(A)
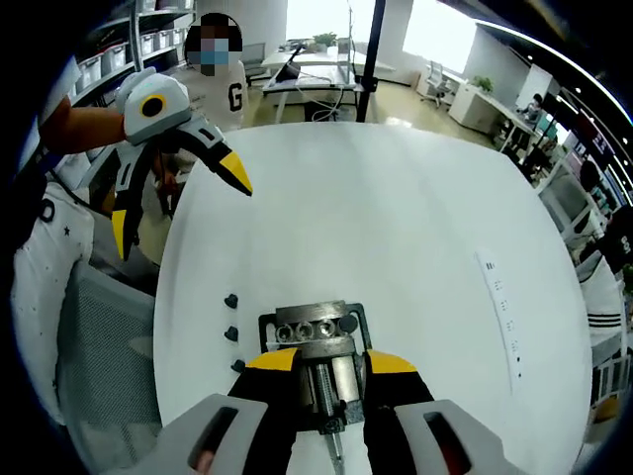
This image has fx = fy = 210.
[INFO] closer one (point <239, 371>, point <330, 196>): Point <239, 371>.
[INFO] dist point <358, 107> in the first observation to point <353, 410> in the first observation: 0.847 meters.
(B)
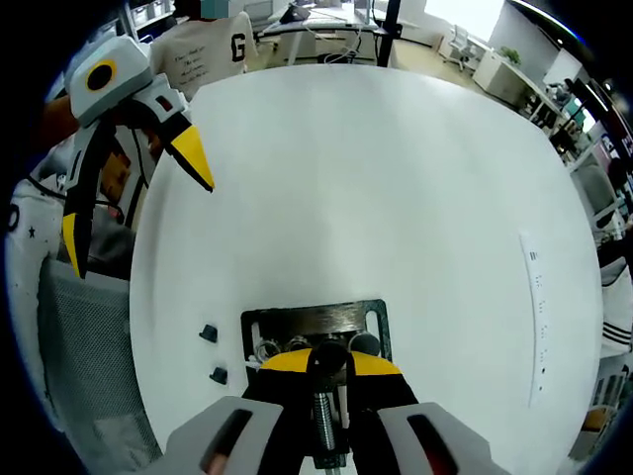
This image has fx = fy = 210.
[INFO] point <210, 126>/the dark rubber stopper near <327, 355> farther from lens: Point <210, 126>.
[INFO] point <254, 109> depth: 0.280 meters.
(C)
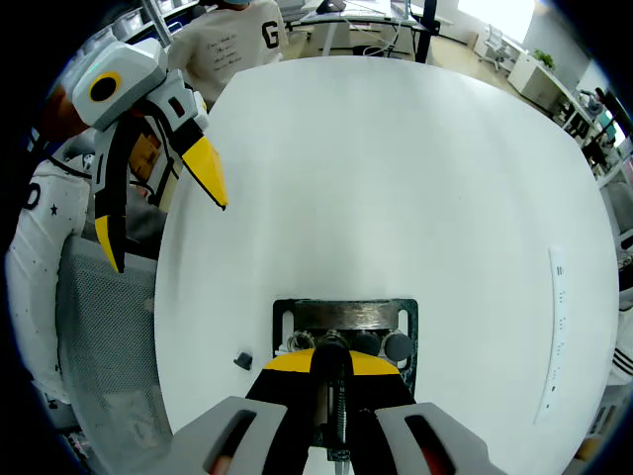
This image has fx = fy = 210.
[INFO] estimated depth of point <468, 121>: 0.247 meters.
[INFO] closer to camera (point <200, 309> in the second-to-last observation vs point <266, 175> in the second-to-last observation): Point <200, 309> in the second-to-last observation.
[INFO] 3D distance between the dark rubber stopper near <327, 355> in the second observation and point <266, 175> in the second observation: 0.210 meters.
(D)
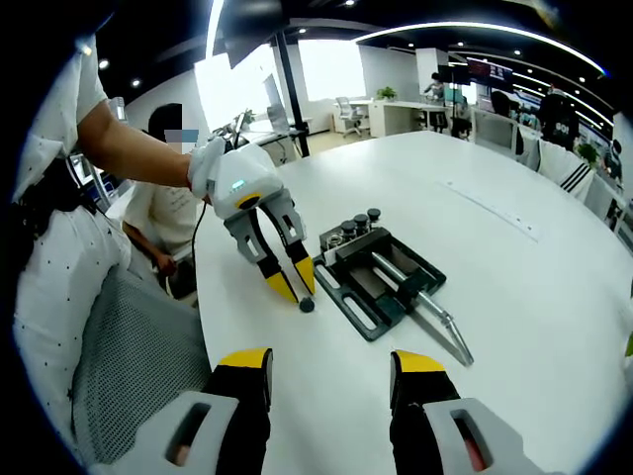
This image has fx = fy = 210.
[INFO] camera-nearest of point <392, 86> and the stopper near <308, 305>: The stopper near <308, 305>.
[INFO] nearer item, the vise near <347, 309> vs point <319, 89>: The vise near <347, 309>.
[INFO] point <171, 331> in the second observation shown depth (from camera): 0.179 meters.
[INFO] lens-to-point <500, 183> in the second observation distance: 0.252 meters.
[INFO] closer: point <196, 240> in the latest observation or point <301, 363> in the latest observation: Point <301, 363> in the latest observation.
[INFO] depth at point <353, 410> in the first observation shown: 0.187 meters.
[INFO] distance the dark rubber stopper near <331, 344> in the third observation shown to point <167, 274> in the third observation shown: 0.234 meters.
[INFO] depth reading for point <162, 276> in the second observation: 0.196 meters.
